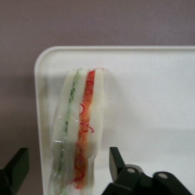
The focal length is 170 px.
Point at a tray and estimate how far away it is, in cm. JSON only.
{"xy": [168, 112], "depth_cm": 23.1}
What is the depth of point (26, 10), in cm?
22.8
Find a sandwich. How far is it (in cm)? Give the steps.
Position in the image: (77, 134)
Edge pixels: (52, 131), (101, 136)
Span in pixels = sqrt((101 - 52)**2 + (136 - 131)**2) = 49 px
Actual span ~ 5.4 cm
Depth = focal length * actual span / span in pixels = 170 * 5.4 / 49 = 18.7 cm
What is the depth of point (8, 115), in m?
0.266
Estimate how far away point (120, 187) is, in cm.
8.8
